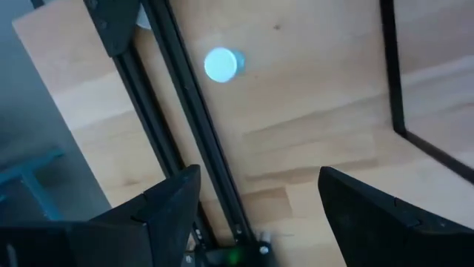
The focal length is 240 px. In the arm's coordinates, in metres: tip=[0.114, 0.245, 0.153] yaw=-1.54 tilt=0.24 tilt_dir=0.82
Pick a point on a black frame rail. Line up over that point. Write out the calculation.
Black frame rail: pixel (410, 137)
Spot straight below the gripper: (273, 127)
Gap right in the picture ≈ 0.141 m
Gap up in the picture ≈ -0.007 m
Picture right, in the arm's axes = (cos(yaw), sin(yaw)) = (cos(-1.54), sin(-1.54)) = (0.031, -1.000)
Picture up, in the arm's axes = (-sin(yaw), cos(yaw)) = (1.000, 0.031)
Move = gap right × picture right + gap up × picture up = 0.141 × (0.031, -1.000) + (-0.007) × (1.000, 0.031) = (-0.003, -0.141) m
New position = tip + move = (0.114, 0.245) + (-0.003, -0.141) = (0.111, 0.104) m
Distance to move = √((-0.003)² + (-0.141)²) = 0.141 m
Lined up before the move (within 0.02 m)? 0.141 ≥ 0.02, so no
